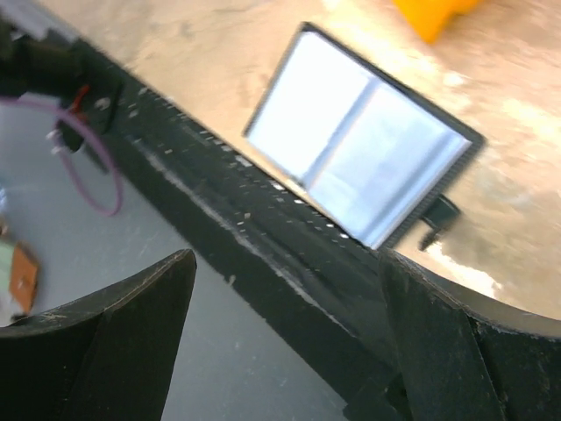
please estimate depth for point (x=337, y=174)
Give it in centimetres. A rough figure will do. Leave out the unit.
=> 25
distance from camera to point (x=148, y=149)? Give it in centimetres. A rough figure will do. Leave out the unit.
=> 38
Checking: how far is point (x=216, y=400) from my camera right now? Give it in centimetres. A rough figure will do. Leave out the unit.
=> 36
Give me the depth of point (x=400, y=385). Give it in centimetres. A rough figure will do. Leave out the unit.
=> 24
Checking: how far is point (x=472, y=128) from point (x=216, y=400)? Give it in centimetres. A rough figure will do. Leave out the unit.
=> 34
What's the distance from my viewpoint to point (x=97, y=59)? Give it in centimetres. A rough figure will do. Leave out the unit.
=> 42
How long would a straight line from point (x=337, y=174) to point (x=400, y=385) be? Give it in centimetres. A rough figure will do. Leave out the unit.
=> 16
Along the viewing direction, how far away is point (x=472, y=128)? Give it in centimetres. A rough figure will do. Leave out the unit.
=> 21
